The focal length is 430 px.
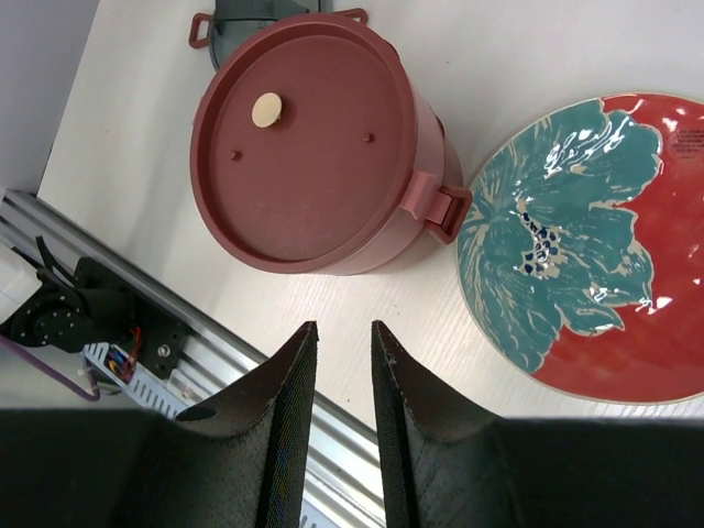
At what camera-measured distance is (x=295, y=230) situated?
244mm

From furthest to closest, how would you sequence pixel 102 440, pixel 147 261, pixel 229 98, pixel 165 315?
1. pixel 147 261
2. pixel 165 315
3. pixel 229 98
4. pixel 102 440

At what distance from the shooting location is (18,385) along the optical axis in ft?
1.998

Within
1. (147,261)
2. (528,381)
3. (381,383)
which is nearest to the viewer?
(381,383)

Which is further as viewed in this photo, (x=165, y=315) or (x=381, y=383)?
(x=165, y=315)

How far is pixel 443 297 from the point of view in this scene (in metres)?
0.367

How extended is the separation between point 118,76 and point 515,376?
57.5 centimetres

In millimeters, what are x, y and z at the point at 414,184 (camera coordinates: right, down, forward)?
(31, -42, 215)

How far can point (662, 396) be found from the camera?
0.922 ft

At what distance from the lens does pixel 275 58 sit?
254mm

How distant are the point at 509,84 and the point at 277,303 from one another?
0.946 ft

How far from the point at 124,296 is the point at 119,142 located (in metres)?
0.197

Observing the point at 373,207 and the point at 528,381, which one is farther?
the point at 528,381

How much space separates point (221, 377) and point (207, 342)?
4.2cm

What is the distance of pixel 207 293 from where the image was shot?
1.548 ft

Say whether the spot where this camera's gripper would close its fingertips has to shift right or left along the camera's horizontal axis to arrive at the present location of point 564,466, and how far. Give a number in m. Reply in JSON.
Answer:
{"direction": "right", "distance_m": 0.019}

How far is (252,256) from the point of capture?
24.5 centimetres

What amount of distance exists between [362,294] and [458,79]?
20.5cm

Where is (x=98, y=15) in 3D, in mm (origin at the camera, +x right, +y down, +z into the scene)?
(-334, -331, 561)

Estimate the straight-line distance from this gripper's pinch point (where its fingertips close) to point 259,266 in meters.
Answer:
0.107

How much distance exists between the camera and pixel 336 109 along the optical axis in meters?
0.237

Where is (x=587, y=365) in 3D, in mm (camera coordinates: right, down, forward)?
(169, 70, 306)

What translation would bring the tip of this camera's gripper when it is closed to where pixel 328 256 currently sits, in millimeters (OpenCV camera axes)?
(-9, -26, 77)

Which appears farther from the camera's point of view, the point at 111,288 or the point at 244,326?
the point at 111,288

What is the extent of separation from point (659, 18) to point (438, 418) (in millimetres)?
378

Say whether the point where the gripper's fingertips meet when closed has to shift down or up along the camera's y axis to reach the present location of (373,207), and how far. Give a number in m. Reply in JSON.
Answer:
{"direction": "up", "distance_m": 0.052}

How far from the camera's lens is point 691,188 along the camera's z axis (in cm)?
28.8
